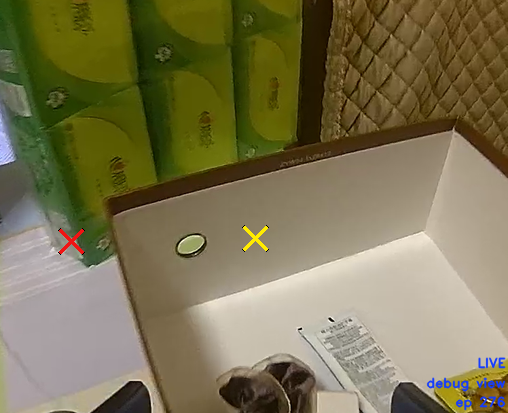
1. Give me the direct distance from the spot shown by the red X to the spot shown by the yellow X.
5.8 in
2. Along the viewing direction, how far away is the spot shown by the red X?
14.8 in
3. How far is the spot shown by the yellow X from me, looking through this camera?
13.2 in
